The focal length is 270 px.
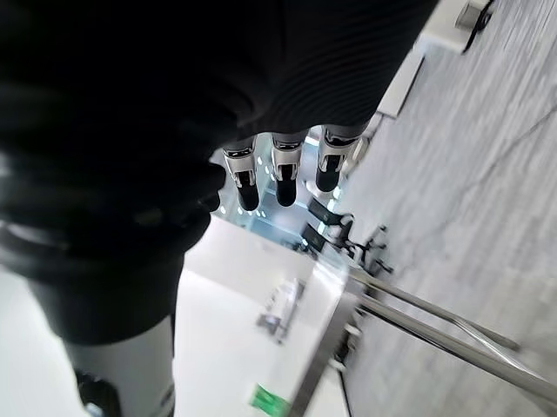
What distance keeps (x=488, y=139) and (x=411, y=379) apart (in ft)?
4.46

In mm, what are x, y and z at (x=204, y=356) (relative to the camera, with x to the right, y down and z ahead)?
(-338, 762, 1560)

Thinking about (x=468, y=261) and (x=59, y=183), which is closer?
(x=59, y=183)

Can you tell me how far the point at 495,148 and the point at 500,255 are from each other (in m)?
0.69

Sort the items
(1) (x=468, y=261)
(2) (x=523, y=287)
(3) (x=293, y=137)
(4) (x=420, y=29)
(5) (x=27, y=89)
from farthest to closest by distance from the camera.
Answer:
(1) (x=468, y=261) → (2) (x=523, y=287) → (3) (x=293, y=137) → (4) (x=420, y=29) → (5) (x=27, y=89)

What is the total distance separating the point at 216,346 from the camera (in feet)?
5.49

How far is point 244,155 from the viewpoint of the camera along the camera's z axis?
141 mm

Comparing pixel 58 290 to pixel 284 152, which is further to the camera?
pixel 284 152

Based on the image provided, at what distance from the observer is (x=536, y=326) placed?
2.704 feet

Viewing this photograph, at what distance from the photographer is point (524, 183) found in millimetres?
1145

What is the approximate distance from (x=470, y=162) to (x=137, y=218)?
79.74 inches

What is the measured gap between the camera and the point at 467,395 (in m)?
0.93

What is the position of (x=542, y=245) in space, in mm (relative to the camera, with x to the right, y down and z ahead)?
(952, 79, 931)

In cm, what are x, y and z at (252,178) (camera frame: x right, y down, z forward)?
(-0.7, -2.6, 16.4)

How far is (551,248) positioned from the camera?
35.15 inches

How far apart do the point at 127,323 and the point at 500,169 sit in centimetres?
176.2

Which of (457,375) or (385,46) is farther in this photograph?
(457,375)

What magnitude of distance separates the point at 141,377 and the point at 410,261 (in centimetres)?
189.6

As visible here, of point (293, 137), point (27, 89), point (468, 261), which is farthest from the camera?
point (468, 261)

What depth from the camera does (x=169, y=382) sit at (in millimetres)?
76

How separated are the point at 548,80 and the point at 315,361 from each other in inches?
67.83

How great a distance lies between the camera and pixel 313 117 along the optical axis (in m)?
0.09

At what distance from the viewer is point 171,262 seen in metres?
0.06
